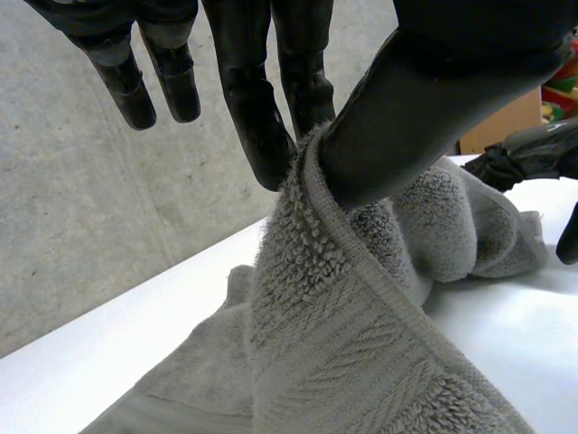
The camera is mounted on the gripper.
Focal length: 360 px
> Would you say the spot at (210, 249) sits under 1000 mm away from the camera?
yes
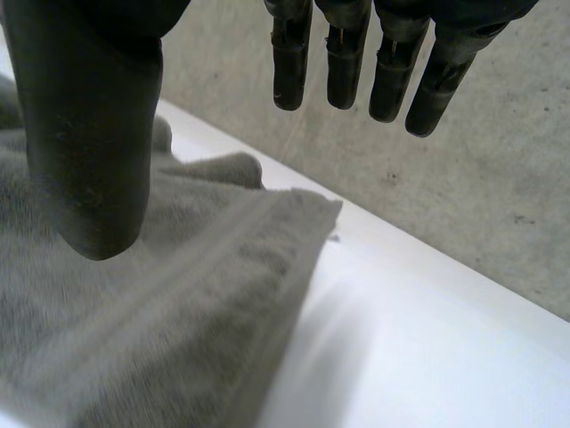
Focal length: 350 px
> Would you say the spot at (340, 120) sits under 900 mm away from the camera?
yes
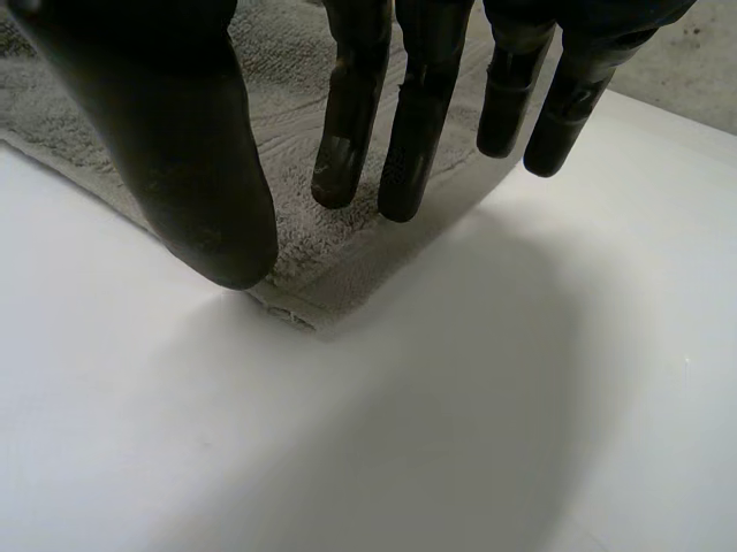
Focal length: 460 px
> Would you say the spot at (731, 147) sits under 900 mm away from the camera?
yes
